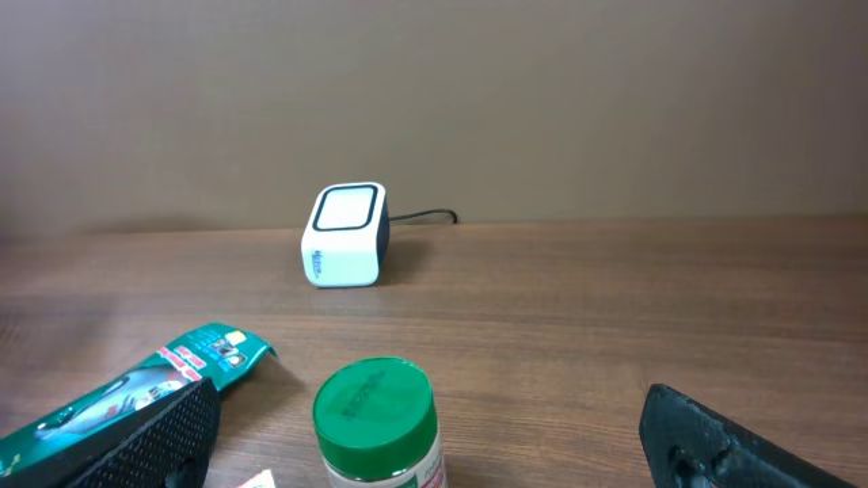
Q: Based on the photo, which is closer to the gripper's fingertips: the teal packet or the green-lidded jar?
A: The green-lidded jar.
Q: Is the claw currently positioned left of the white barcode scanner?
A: No.
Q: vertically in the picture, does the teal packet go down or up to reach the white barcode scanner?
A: Up.
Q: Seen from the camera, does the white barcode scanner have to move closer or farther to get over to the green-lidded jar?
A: Closer.
